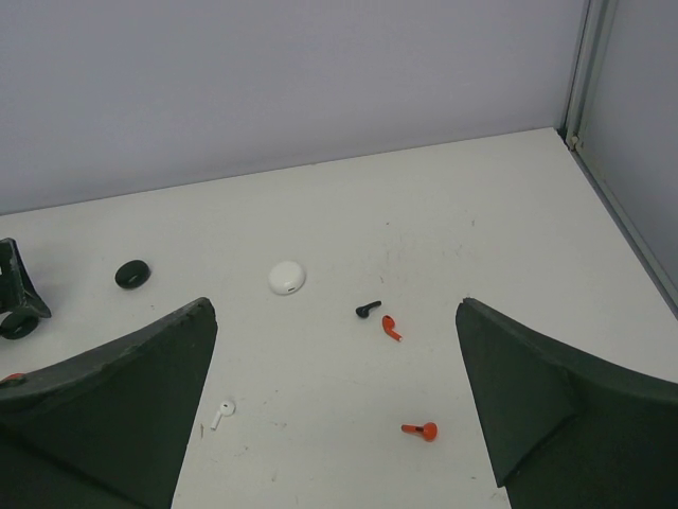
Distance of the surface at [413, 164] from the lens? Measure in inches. About 26.3in.
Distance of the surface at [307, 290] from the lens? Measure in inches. About 20.9in.
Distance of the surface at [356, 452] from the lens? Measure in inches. About 15.0in.
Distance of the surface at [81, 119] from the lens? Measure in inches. About 27.8in.
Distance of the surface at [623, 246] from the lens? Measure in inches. About 18.7in.
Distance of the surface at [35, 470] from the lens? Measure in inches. About 2.5in.
